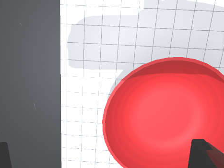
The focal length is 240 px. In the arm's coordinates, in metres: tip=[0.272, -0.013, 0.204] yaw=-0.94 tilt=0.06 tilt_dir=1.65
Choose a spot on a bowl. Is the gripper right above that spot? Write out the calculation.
Bowl: at (169, 116)
Spot straight below the gripper: (105, 81)
Offset right in the image ≈ 0.071 m
Offset up in the image ≈ -0.041 m
Image right, in the arm's axes = (cos(yaw), sin(yaw)) = (cos(-0.94), sin(-0.94)) = (0.590, -0.808)
Image up, in the arm's axes = (-sin(yaw), cos(yaw)) = (0.808, 0.590)
Move = offset right × image right + offset up × image up = 0.071 × (0.590, -0.808) + (-0.041) × (0.808, 0.590) = (0.009, -0.082) m
Goal = tip + move = (0.272, -0.013) + (0.009, -0.082) = (0.281, -0.095) m
Length of the move = √(0.009² + (-0.082)²) = 0.082 m
Lined up (within 0.02 m)? 0.082 ≥ 0.02, so no
